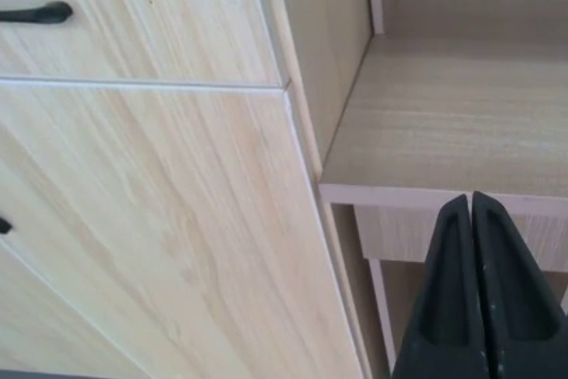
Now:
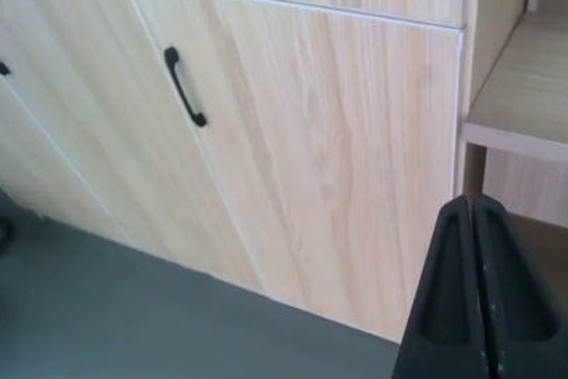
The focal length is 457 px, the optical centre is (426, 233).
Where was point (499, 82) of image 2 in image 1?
[353, 126]
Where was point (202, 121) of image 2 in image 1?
[5, 227]
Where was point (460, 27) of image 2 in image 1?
[282, 85]
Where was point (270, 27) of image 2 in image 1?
[51, 112]
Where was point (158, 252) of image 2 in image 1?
[8, 368]
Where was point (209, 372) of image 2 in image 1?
out of view
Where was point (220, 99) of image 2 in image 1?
[18, 199]
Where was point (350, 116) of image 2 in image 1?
[186, 195]
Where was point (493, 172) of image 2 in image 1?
[366, 226]
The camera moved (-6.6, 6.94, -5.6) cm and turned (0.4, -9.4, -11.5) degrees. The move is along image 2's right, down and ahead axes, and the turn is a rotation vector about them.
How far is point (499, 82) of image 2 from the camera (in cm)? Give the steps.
In image 1: (353, 126)
Lens distortion: small
Corrected for the turn = (353, 126) rotated by (-0.4, 9.4, 11.5) degrees = (450, 125)
Shift in x = 450 − 499 = -49 px
Pixels from centre = 450 − 426 = 24 px
Depth = (focal length × move right − pixels from centre × move ahead) ÷ shift = (457 × (-6.6) − 24 × (-5.6)) ÷ (-49) = (-3016.2 − (-134.4)) ÷ (-49) = -2881.8 ÷ (-49) = 58.8 cm
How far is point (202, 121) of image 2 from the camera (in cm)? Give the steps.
In image 1: (5, 227)
Lens distortion: too large to triangulate
Estimated depth ≈ 66.7 cm
